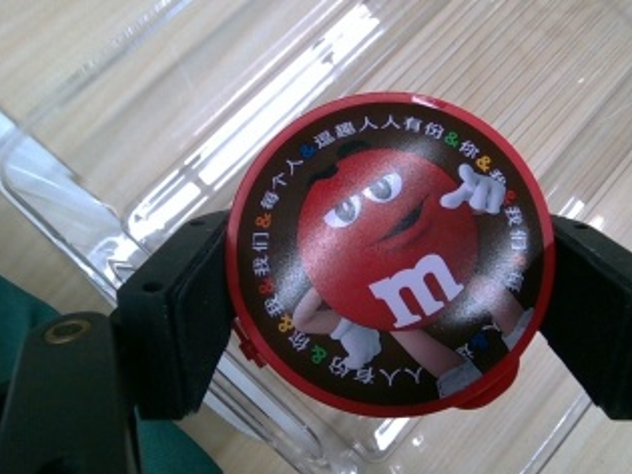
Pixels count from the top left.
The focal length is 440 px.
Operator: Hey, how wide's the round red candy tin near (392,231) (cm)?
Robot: 5.8 cm
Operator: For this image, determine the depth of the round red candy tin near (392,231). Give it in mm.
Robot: 75 mm
